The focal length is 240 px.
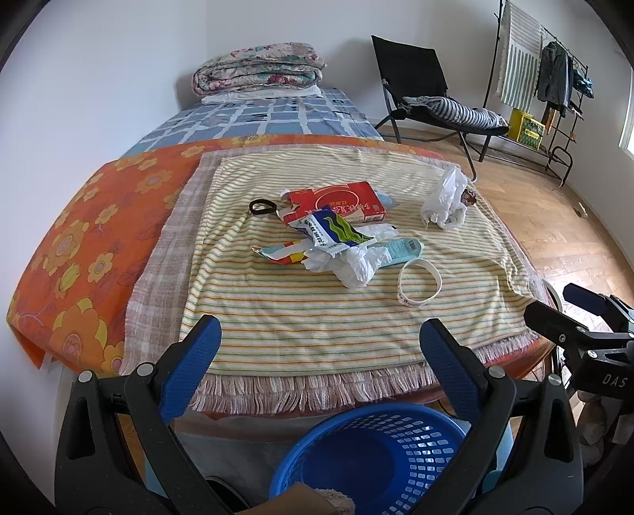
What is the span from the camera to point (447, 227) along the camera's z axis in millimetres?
375

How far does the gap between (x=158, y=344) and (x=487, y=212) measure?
0.621 meters

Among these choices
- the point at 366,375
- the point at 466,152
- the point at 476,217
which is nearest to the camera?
the point at 366,375

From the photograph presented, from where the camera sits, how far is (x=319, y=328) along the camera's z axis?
0.250m

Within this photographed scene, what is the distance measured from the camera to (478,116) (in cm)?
85.5

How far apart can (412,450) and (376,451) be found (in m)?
0.078

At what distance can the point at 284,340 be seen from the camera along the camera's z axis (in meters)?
0.238

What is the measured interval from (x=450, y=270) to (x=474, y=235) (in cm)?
13.1

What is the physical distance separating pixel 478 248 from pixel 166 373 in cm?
43.8

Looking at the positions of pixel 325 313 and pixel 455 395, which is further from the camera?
pixel 325 313

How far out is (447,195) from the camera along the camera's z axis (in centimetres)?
33.4

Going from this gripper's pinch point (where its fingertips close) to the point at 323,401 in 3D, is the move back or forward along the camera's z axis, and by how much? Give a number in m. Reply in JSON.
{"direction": "forward", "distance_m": 0.070}

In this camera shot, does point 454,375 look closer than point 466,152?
Yes

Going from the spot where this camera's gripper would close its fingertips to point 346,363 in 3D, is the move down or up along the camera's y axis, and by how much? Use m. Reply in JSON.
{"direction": "down", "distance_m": 0.078}

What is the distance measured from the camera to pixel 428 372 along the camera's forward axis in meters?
0.221

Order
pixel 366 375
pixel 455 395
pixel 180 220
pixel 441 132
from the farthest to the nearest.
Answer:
pixel 441 132, pixel 180 220, pixel 366 375, pixel 455 395

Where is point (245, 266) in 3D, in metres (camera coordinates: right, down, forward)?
(-0.090, 0.020, 0.298)

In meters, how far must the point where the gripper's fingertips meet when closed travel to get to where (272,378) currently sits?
0.128

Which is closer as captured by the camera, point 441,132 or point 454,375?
point 454,375

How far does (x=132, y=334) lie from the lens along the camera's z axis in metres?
0.218

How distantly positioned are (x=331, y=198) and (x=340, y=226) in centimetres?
7.7

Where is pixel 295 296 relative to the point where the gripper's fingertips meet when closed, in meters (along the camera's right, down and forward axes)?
(-0.026, 0.018, 0.143)

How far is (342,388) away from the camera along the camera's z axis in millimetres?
210

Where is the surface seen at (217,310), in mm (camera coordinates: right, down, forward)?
(-112, 68, 253)

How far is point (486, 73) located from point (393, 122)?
4.079 ft

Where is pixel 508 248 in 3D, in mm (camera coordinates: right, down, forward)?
(371, -4, 371)

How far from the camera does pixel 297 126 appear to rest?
768 millimetres
